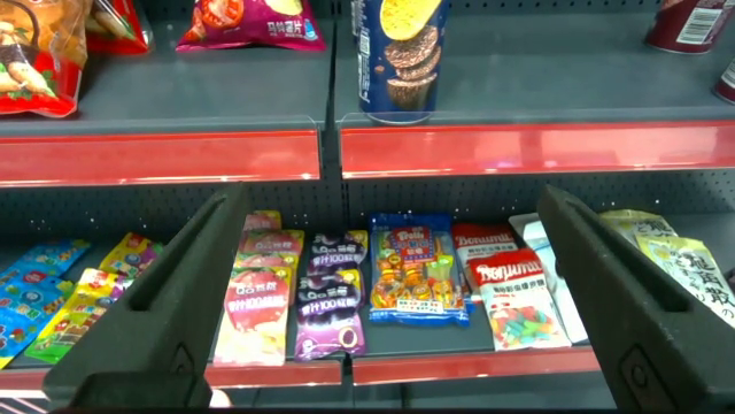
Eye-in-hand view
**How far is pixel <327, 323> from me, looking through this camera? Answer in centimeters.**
60.5 centimeters.

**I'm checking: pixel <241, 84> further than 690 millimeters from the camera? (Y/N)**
N.

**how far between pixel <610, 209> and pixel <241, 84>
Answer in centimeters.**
79.6 centimeters.

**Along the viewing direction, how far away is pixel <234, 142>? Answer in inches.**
11.7 inches.

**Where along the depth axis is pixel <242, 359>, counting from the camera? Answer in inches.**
22.8 inches.

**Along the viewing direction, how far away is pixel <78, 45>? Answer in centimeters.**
36.4 centimeters.

